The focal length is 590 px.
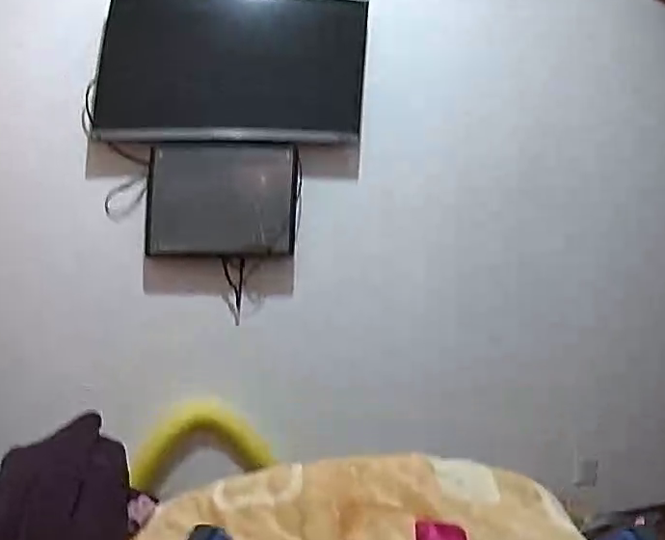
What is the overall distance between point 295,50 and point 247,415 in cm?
100.7

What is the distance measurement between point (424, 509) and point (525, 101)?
1.348 m

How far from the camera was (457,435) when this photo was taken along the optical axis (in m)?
1.728

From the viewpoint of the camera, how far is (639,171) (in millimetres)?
1825

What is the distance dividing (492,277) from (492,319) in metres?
0.129

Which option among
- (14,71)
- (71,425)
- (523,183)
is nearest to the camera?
(71,425)

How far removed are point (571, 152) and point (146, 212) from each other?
128.7 centimetres

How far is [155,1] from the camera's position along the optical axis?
147.3cm

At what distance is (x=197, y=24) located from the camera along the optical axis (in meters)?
1.495

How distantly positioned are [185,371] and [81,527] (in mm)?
810

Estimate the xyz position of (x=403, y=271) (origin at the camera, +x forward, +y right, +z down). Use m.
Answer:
(1.685, 0.201, 0.003)

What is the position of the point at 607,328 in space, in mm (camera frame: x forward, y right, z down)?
(1815, 910, 175)

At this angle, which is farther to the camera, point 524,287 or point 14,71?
point 524,287

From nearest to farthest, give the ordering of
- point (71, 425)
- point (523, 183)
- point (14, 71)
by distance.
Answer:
point (71, 425) → point (14, 71) → point (523, 183)

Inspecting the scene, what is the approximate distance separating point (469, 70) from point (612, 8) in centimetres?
65.4

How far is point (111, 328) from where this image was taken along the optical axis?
1545mm

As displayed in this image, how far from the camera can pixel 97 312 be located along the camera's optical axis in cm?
153.6

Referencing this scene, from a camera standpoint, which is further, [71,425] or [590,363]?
[590,363]

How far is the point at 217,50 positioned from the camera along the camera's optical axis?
1.508 meters

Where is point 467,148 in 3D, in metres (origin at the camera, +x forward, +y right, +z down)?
(1.712, 0.390, -0.368)

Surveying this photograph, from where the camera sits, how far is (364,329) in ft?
5.477

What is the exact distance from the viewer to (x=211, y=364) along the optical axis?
5.231ft

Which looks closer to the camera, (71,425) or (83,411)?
(71,425)
